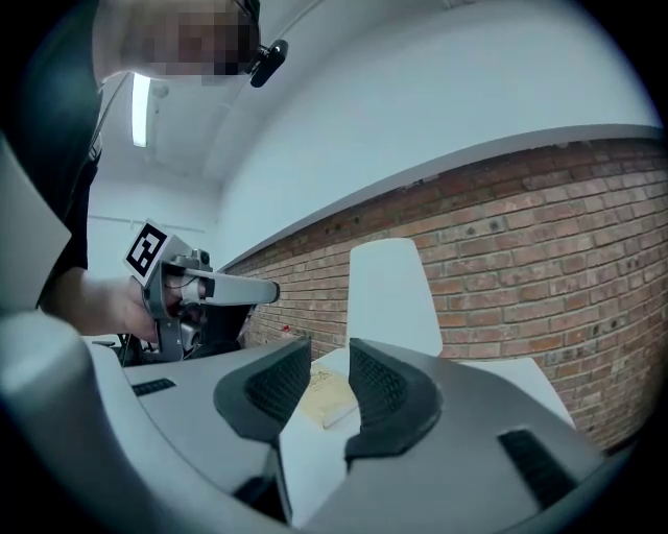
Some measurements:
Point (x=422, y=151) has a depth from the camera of 16.3 inches.
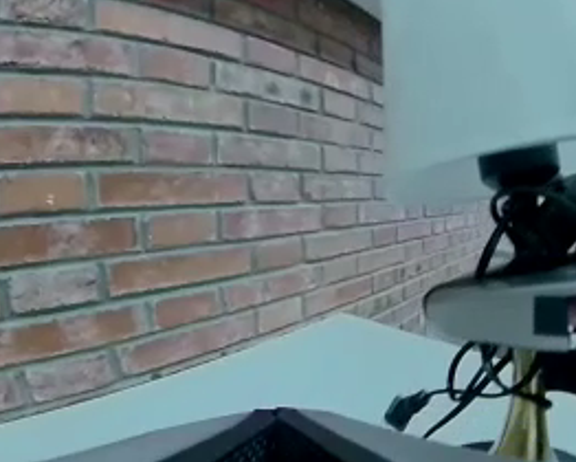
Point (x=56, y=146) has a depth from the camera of 13.4 inches.
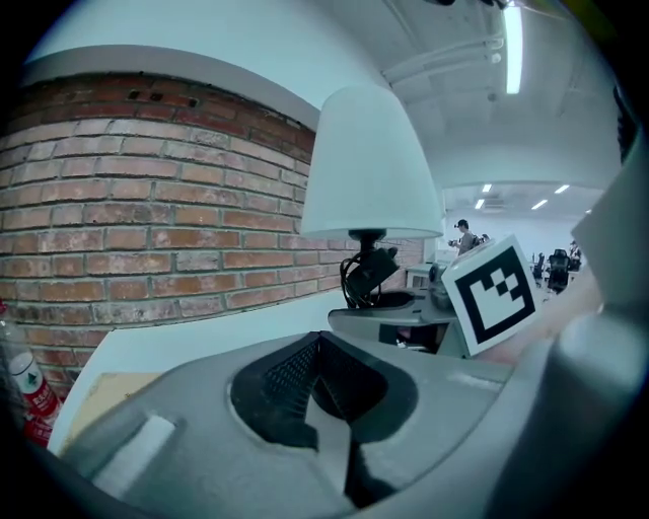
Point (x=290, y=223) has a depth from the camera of 20.6 inches.
